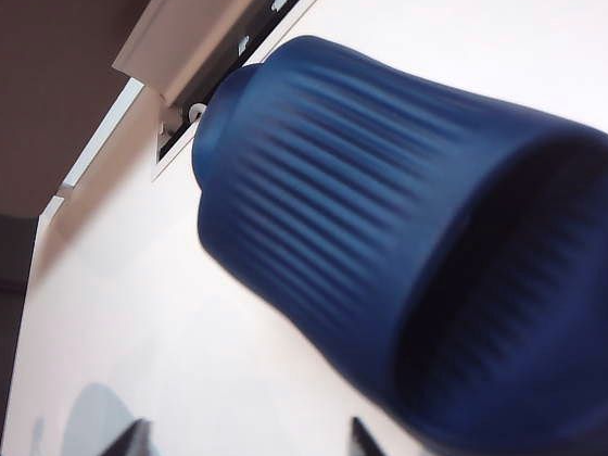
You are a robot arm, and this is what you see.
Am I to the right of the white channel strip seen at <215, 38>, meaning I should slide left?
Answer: yes
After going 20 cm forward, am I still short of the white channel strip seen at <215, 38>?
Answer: yes
